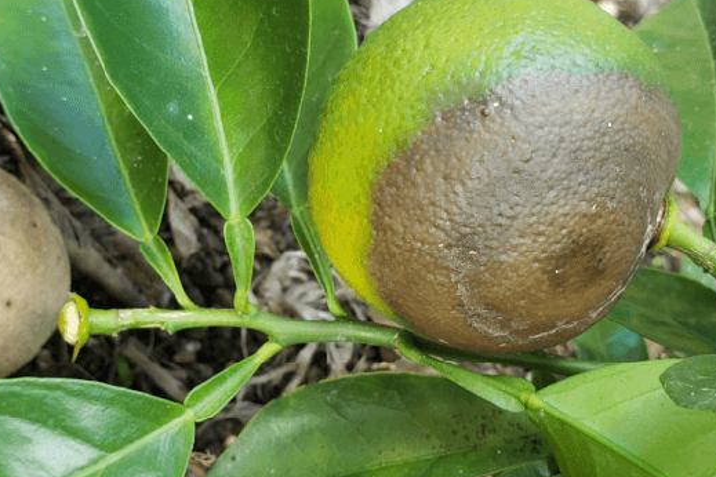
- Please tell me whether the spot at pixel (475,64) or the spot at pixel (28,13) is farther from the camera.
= spot at pixel (28,13)
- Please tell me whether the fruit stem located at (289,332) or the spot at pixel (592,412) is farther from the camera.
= fruit stem located at (289,332)
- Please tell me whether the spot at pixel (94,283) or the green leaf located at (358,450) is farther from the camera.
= spot at pixel (94,283)
